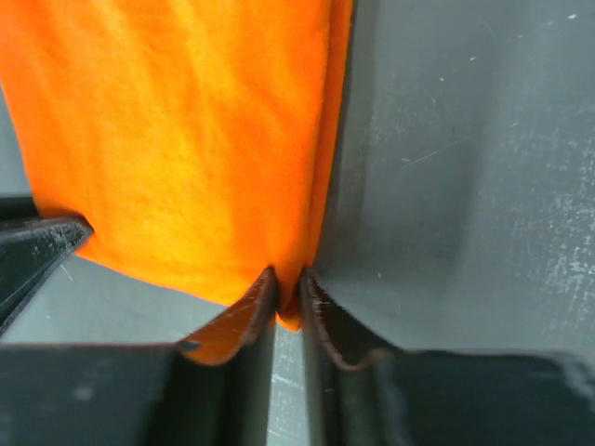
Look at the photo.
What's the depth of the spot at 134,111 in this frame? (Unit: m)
0.143 meters
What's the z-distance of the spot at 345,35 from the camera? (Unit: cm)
11.2 centimeters
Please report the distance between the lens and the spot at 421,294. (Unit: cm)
13.2 centimeters
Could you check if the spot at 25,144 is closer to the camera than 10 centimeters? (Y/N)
N
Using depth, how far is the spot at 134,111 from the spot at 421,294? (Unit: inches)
5.1 inches
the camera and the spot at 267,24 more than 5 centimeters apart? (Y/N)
Y
